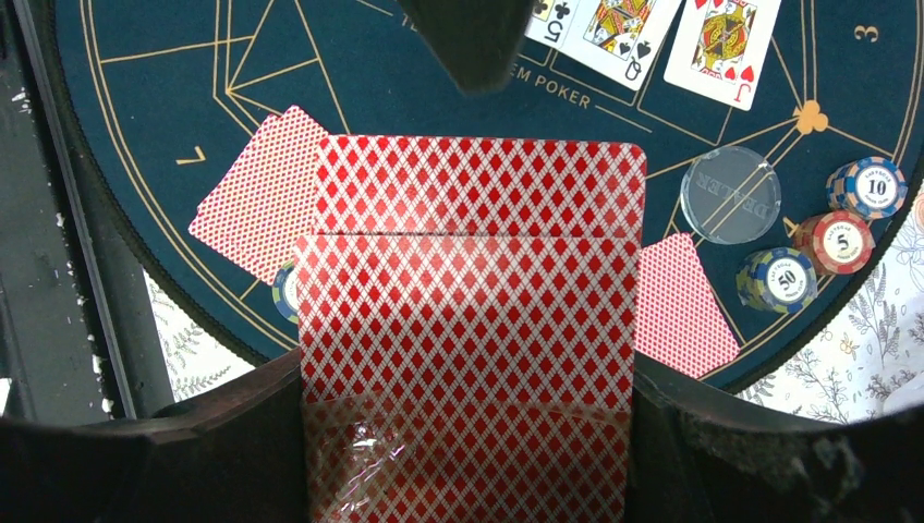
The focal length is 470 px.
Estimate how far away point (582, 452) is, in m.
0.087
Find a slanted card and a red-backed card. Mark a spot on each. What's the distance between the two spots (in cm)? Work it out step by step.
Slanted card: pixel (726, 26), depth ≈ 31.4 cm
Red-backed card: pixel (684, 337), depth ≈ 30.1 cm
Gap across the image ≈ 21.0 cm
Depth gap = 31.4 - 30.1 = 1.3 cm
Distance = sqrt(gap across the image^2 + depth gap^2) = sqrt(21.0^2 + 1.3^2) = 21.0 cm
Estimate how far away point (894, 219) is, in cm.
31.5
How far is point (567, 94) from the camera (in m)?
0.304
